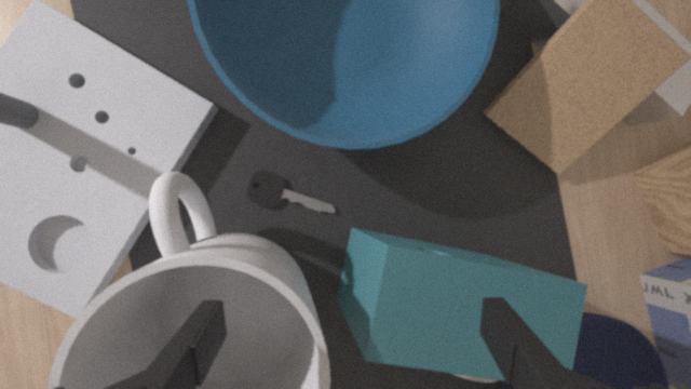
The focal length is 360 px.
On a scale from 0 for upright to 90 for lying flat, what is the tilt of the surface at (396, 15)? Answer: 85 deg.
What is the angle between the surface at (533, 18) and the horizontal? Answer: 90 deg.
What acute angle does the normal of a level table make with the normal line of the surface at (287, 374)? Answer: 88 deg.
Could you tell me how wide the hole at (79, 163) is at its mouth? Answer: 1cm.
